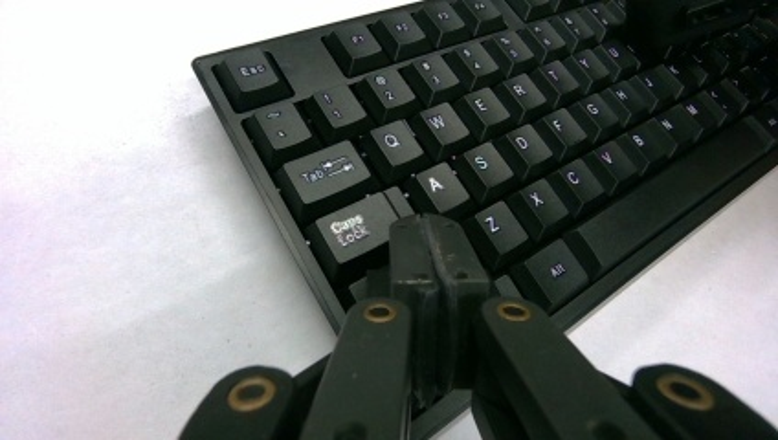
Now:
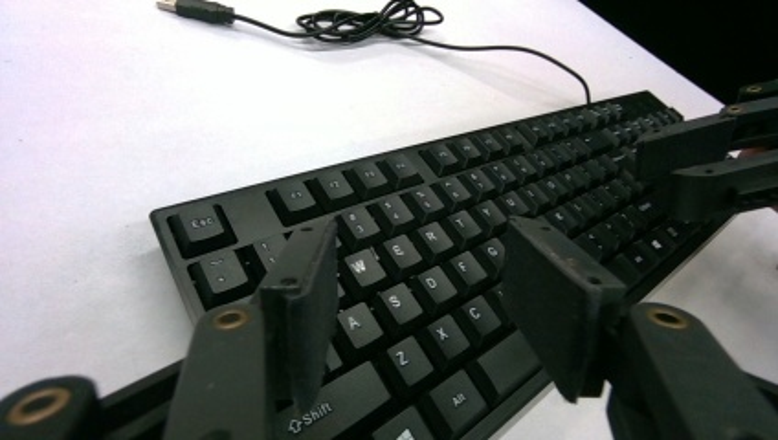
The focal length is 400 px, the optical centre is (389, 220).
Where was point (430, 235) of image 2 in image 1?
[518, 89]
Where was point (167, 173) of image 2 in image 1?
[205, 24]
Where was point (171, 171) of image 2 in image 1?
[209, 22]
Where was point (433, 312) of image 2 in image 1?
[525, 176]
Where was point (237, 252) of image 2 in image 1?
[296, 105]
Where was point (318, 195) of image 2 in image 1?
[383, 40]
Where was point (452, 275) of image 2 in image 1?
[545, 135]
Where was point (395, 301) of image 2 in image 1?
[481, 162]
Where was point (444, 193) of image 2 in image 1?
[534, 40]
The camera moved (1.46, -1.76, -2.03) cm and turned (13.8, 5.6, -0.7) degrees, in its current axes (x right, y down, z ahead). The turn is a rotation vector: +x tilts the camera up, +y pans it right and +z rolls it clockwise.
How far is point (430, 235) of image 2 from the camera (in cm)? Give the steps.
Same point in image 1: (518, 89)
Lens distortion: small
Corrected for the turn = (518, 89) rotated by (-13.8, -5.6, 0.7) degrees = (472, 193)
Parallax in x = 472 - 430 = 42 px
Pixels from centre = 472 - 389 = 83 px
Depth = (focal length * move right - pixels from centre * move ahead) / parallax = (400 * 1.46 - 83 * (-2.03)) / 42 = (584 - (-168.49)) / 42 = 752.49 / 42 = 17.9 cm
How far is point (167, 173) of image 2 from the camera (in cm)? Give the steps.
Same point in image 1: (205, 24)
Lens distortion: small
Corrected for the turn = (205, 24) rotated by (-13.8, -5.6, 0.7) degrees = (175, 124)
Parallax in y = 124 - 173 = -49 px
Pixels from centre = 124 - 220 = -96 px
Depth = (focal length * move down - pixels from centre * move ahead) / parallax = (400 * (-1.76) - (-96) * (-2.03)) / (-49) = (-704 - 194.88) / (-49) = -898.88 / (-49) = 18.3 cm
